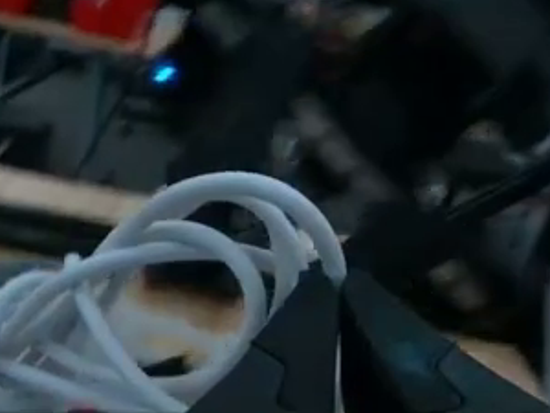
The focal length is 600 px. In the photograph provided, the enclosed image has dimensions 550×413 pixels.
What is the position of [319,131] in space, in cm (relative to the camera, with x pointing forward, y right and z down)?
(25.2, 1.9, -3.2)

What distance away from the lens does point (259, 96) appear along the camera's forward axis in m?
0.263

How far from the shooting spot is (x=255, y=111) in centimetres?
26.5

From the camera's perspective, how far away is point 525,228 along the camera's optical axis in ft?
2.036

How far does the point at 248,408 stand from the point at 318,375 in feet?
0.034

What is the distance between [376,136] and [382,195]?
0.96 inches

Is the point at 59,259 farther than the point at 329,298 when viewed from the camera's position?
Yes

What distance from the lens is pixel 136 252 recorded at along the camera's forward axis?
0.400 feet

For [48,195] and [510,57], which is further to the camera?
[48,195]

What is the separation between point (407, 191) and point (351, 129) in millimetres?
35

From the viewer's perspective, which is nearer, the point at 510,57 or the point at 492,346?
the point at 510,57

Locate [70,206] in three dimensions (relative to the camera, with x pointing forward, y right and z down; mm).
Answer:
(731, -250, 0)

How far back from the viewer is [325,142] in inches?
9.93

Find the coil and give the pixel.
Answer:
(288,276)

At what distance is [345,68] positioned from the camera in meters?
0.245

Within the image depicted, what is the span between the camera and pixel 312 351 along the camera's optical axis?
74mm

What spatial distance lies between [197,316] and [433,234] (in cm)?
37.7

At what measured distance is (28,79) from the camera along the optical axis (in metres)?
3.272
